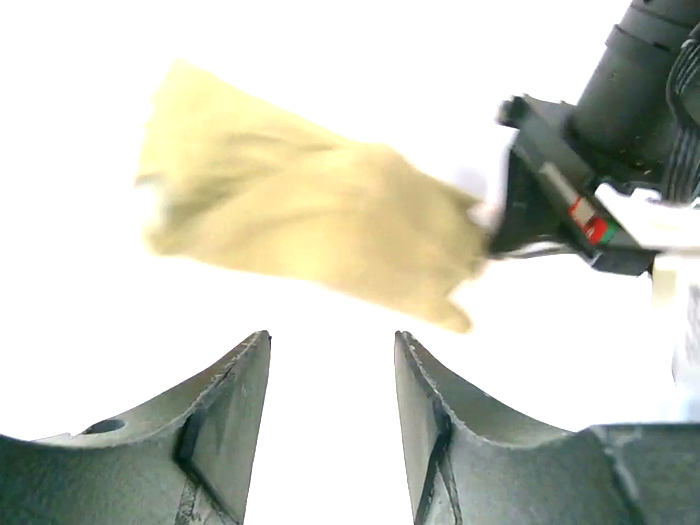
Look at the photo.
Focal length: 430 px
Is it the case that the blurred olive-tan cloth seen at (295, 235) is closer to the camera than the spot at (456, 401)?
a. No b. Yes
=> a
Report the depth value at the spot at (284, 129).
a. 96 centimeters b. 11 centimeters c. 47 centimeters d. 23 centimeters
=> d
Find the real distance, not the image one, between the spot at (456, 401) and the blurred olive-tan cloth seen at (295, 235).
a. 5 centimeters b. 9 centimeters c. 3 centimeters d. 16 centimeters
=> d
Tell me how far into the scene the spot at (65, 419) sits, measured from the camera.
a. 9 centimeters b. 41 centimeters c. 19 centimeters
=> c
